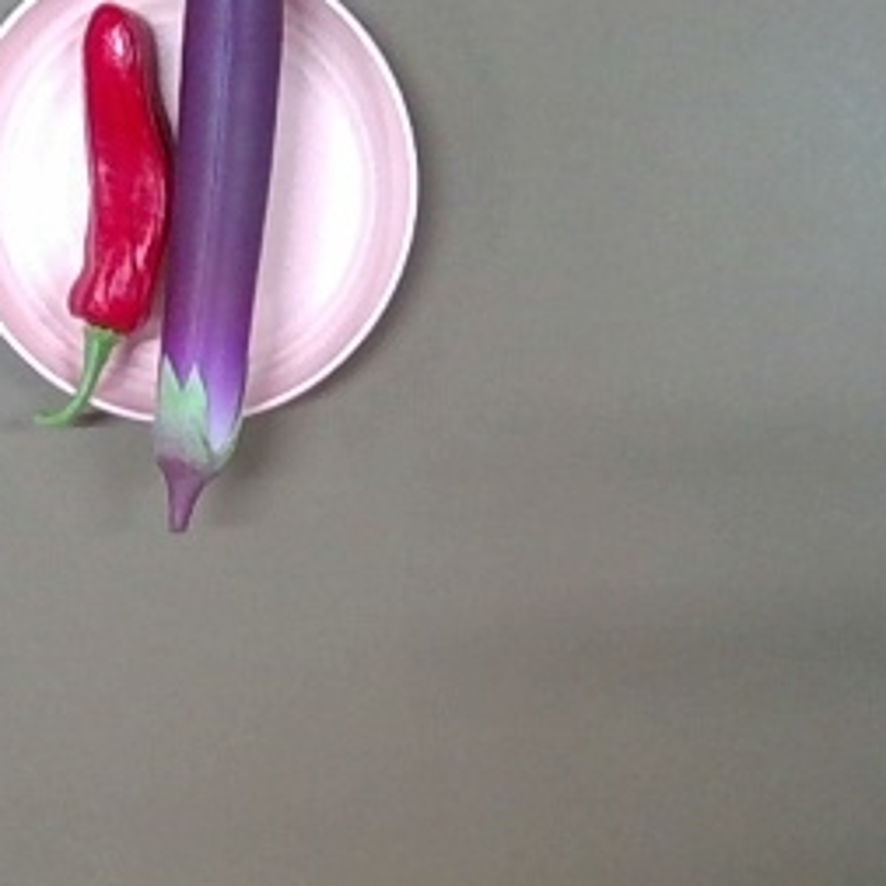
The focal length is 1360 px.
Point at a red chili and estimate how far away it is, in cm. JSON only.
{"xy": [117, 285], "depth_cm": 56.1}
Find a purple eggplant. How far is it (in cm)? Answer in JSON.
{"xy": [232, 12], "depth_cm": 52.5}
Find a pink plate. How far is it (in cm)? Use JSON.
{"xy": [341, 197], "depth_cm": 59.2}
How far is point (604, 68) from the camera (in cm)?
58.5
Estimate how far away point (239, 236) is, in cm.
54.8
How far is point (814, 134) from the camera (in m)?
0.589
